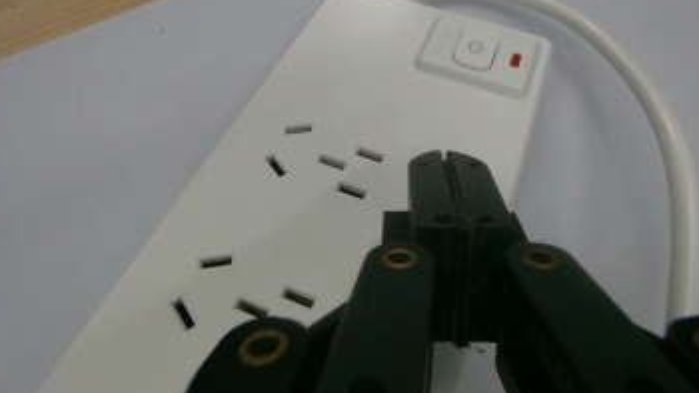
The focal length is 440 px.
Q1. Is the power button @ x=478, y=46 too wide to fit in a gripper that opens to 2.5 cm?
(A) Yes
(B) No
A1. B

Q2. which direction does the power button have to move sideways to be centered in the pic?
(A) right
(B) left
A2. B

